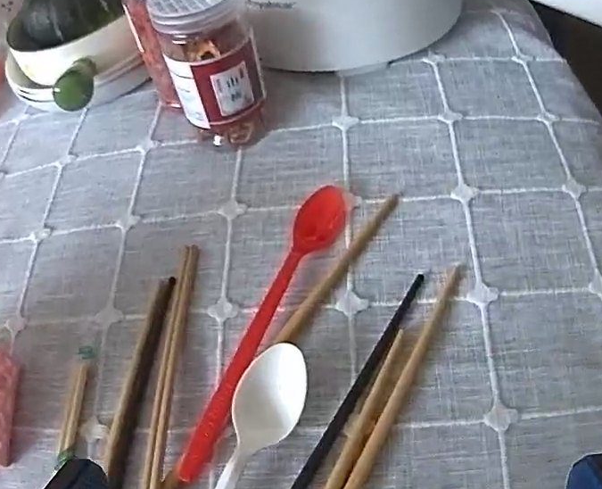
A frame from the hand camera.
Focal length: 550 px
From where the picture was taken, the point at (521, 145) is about 34.1 centimeters away.
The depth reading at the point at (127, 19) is 37.5 centimeters.
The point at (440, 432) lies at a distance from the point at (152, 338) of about 16.4 centimeters.
